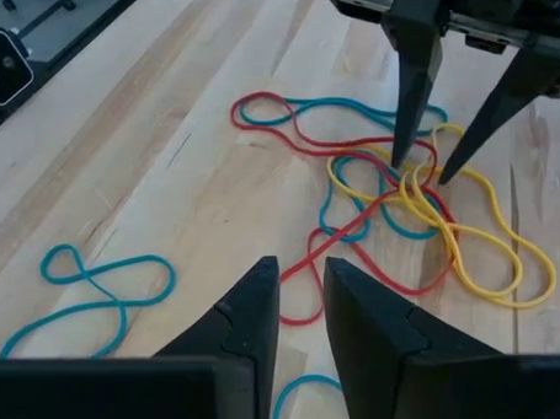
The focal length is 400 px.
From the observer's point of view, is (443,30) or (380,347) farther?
(443,30)

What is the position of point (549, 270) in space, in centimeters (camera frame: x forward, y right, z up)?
(20.3, 13.5, -3.1)

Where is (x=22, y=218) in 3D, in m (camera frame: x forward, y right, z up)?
(0.244, -0.160, -0.005)

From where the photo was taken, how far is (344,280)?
9.0 centimetres

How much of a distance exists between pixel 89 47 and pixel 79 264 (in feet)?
0.796

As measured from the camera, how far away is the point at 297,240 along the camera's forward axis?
224 mm

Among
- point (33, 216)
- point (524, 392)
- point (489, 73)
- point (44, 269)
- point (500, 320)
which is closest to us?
point (524, 392)

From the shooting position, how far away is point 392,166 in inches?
9.03

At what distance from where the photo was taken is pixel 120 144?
28.1 cm

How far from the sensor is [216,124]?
28.7cm

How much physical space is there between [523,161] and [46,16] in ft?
9.321

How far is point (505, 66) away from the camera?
310mm

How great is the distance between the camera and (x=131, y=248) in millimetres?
225

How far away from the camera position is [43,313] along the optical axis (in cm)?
20.3

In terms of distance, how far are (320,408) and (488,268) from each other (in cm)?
11.0

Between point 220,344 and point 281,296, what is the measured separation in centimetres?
14.4

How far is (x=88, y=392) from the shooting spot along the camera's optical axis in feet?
0.109

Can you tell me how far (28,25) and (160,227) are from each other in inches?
107.22

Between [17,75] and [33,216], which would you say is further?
[17,75]

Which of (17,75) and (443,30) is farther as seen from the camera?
(17,75)

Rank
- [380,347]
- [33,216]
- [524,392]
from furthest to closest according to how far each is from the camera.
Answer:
[33,216], [380,347], [524,392]

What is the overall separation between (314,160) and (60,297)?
167 millimetres

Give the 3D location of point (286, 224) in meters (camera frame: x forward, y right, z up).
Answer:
(0.231, 0.003, -0.008)
